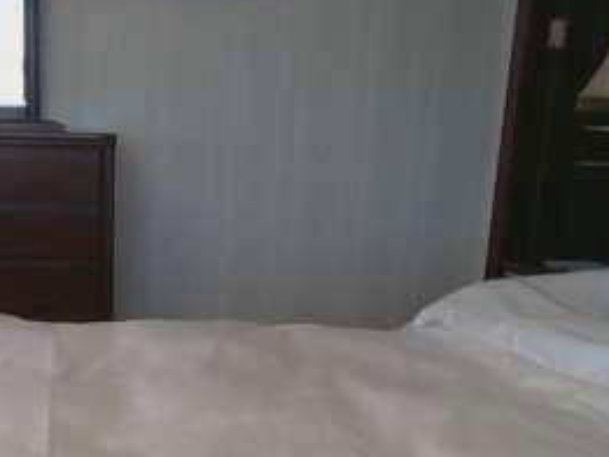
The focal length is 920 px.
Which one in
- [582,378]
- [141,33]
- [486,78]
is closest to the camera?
[582,378]

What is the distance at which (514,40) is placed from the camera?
371.6cm

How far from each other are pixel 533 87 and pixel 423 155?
0.462 meters

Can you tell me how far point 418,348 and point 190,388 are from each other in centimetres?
51.8

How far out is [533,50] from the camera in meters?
3.657

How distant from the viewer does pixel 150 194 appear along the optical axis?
344.3 cm

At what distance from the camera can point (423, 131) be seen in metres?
3.727

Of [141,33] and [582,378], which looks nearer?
[582,378]

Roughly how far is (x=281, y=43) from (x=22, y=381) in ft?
8.495

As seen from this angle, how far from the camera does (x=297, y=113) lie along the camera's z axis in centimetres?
356.8

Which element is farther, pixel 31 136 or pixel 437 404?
pixel 31 136

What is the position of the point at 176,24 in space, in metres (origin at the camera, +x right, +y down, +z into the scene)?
(-0.468, -0.723, 3.391)

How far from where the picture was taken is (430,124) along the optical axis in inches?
147.02

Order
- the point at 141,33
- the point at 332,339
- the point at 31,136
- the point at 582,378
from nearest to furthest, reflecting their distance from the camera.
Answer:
the point at 582,378 < the point at 332,339 < the point at 31,136 < the point at 141,33

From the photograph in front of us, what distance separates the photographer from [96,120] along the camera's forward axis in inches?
131.84

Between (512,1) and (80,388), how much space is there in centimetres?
305.3

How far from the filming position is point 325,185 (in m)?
3.639

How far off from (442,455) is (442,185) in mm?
2882

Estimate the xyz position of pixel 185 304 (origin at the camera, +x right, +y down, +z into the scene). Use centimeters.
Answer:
(-46.3, 29.4, 353.5)

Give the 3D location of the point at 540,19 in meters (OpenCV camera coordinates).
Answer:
(0.847, -0.748, 3.641)

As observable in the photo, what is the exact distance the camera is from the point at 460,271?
12.643 ft

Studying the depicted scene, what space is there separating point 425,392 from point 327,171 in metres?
2.490
